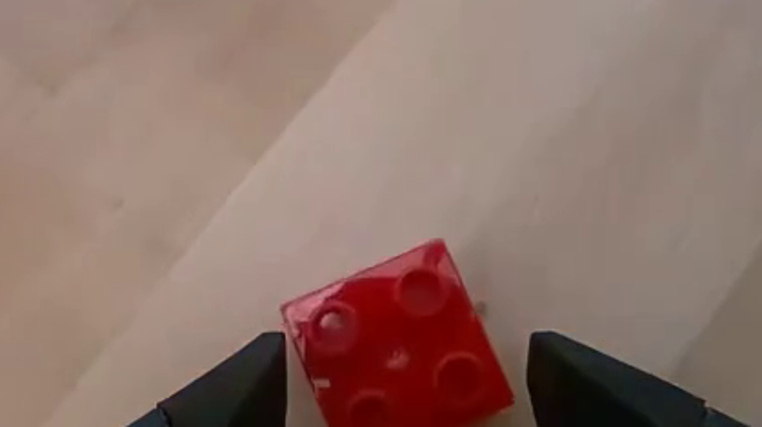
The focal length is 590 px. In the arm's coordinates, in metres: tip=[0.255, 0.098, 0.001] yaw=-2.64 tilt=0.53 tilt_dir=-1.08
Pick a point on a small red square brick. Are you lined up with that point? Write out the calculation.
Small red square brick: pixel (397, 355)
Spot straight below the gripper: (402, 368)
Offset right in the image ≈ -0.001 m
Offset up in the image ≈ 0.002 m
Image right, in the arm's axes = (cos(yaw), sin(yaw)) = (cos(-2.64), sin(-2.64)) = (-0.877, -0.481)
Image up, in the arm's axes = (-sin(yaw), cos(yaw)) = (0.481, -0.877)
Move = offset right · image right + offset up · image up = -0.001 · (-0.877, -0.481) + 0.002 · (0.481, -0.877) = (0.002, -0.001) m
New position = tip + move = (0.255, 0.098) + (0.002, -0.001) = (0.257, 0.097) m
Length of the move = √(0.002² + (-0.001)²) = 0.002 m
Lined up (within 0.02 m)? 0.002 < 0.02, so yes
